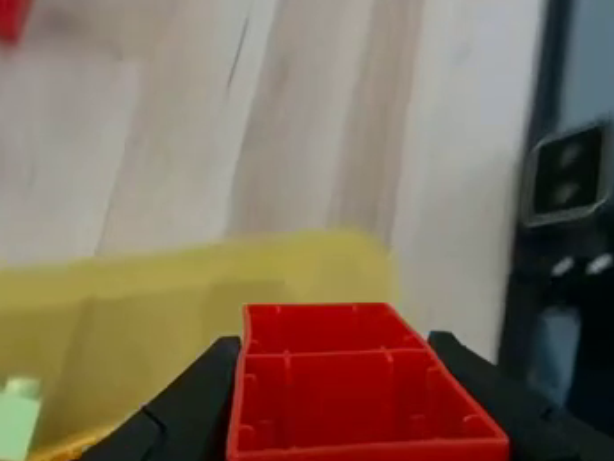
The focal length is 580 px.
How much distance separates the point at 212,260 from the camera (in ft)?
0.775

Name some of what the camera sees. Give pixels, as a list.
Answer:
- red brick (365, 440)

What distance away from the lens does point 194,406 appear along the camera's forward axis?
7.4 centimetres

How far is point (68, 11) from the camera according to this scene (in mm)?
232

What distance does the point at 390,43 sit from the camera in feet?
0.936

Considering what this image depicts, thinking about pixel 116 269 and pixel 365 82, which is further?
pixel 365 82

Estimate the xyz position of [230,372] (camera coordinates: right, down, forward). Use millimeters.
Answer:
(-12, 22, 87)

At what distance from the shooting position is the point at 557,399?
0.285 m

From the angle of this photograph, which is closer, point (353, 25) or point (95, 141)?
point (95, 141)

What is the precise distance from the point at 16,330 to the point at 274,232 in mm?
109

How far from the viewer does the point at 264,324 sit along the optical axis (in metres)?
0.111

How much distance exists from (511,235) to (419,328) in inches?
2.76

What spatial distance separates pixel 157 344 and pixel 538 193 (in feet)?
0.612

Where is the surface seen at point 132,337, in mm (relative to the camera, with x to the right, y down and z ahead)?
(-68, 42, 220)

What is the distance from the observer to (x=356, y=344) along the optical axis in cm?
10.8

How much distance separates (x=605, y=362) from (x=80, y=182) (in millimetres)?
266

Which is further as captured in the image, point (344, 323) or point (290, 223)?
point (290, 223)

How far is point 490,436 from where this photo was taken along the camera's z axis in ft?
0.227
